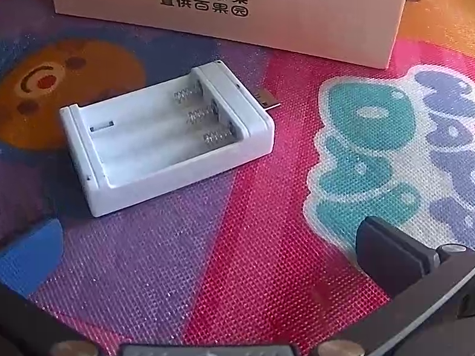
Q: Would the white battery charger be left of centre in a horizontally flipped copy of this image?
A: no
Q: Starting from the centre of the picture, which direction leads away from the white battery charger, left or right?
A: right
